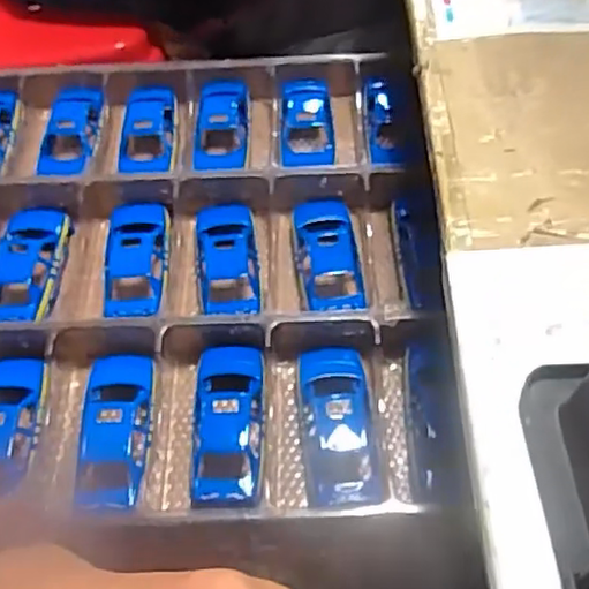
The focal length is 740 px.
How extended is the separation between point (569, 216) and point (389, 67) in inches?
13.84

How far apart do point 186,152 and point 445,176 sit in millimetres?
304

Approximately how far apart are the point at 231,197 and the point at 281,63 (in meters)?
0.164

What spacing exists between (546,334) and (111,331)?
0.325 m

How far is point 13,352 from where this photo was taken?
579 mm

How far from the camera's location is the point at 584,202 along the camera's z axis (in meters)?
0.419

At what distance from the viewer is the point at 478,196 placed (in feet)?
1.400

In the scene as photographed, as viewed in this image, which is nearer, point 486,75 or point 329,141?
point 486,75

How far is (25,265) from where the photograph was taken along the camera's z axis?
601 mm

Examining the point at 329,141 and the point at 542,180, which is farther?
the point at 329,141

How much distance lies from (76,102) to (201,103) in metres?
0.123

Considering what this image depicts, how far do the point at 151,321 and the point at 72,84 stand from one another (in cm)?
31.0

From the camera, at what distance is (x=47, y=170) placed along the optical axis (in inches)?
26.16

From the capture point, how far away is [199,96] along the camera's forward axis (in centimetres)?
72.7

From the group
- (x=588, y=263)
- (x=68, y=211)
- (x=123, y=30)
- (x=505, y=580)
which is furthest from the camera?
(x=123, y=30)

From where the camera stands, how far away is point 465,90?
474mm

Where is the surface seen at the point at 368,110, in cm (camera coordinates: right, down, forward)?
(7.1, -17.7, 71.8)

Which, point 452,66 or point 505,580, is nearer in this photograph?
point 505,580

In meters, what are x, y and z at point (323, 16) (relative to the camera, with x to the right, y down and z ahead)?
(0.039, -0.374, 1.016)

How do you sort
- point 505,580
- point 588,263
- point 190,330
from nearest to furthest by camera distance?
1. point 505,580
2. point 588,263
3. point 190,330

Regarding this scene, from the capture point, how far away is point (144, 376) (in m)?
0.562

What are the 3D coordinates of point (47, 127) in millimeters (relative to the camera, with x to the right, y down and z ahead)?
(-235, -159, 720)

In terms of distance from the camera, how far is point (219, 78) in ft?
2.385
